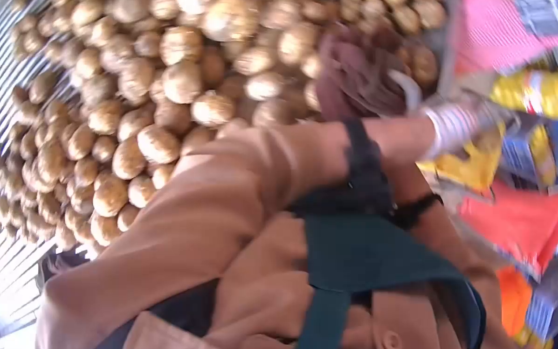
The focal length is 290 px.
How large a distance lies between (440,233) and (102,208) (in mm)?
516

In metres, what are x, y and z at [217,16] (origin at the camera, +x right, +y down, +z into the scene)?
(-0.091, -0.232, 0.371)

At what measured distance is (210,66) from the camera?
0.44 m

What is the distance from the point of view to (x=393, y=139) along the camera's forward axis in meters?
0.29

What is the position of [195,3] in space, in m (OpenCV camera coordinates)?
(-0.123, -0.245, 0.349)

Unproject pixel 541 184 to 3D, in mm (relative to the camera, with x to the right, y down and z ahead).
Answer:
(1371, 91, 1028)

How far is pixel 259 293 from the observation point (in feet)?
0.51

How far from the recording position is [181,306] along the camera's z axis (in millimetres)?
158

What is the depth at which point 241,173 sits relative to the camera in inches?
10.12

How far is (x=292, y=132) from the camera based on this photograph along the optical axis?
0.28 meters

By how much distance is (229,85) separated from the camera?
0.48m

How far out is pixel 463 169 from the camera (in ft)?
3.70

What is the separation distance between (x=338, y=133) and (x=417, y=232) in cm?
17.2

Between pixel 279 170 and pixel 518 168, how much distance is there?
1.61 m

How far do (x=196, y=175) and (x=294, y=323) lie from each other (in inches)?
6.38

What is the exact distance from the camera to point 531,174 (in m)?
1.07

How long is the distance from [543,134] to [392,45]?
1.29m

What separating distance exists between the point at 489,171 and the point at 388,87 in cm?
48.7
